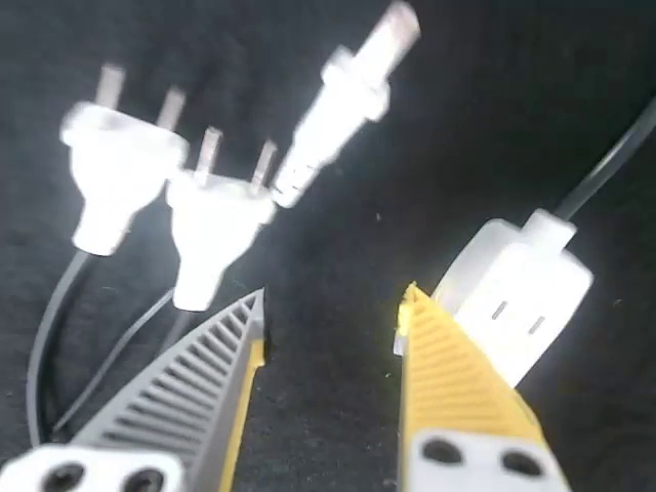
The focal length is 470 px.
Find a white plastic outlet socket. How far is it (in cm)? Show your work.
Location: (518, 292)
Edge pixels: (468, 243), (565, 324)
Apparent span = sqrt((565 - 468)**2 + (324 - 243)**2) = 126 px
Physical span ~ 3.7 cm
Distance = focal length * physical span / apparent span = 470 * 3.7 / 126 = 13.8 cm
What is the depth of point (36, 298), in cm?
13.6
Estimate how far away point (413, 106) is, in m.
0.116
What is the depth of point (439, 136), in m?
0.119
